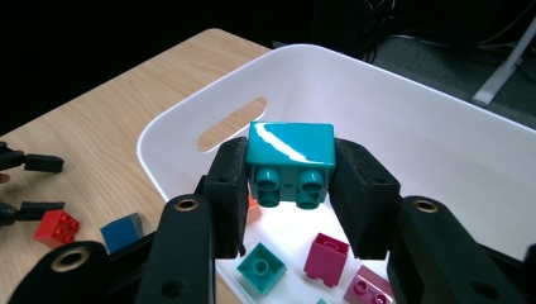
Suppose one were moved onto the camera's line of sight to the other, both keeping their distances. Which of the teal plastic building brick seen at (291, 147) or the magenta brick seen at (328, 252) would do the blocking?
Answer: the teal plastic building brick
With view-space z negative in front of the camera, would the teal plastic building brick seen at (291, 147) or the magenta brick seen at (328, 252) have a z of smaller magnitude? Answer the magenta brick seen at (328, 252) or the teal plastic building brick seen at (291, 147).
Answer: the teal plastic building brick
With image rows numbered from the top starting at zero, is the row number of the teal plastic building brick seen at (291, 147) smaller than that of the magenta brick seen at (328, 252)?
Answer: yes
